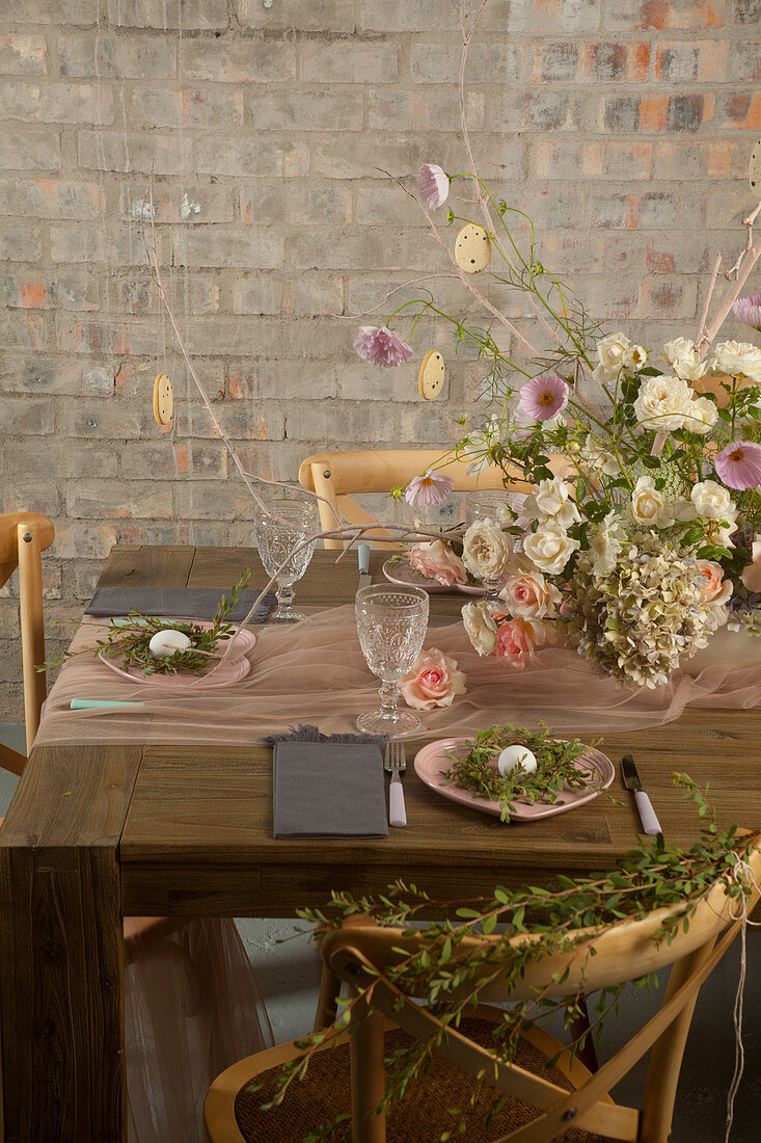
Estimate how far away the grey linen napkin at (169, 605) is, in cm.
165.9
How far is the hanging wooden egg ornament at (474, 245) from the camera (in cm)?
142.0
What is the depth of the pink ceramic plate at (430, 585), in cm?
181.9
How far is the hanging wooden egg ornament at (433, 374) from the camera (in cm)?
168.3
